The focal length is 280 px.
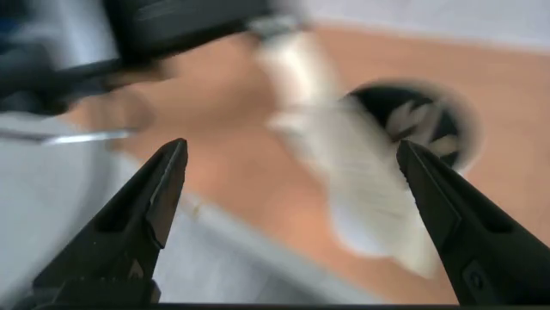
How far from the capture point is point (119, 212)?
81mm

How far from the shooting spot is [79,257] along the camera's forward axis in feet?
0.218

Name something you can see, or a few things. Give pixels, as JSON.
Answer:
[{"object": "utensil", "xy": [352, 172]}]
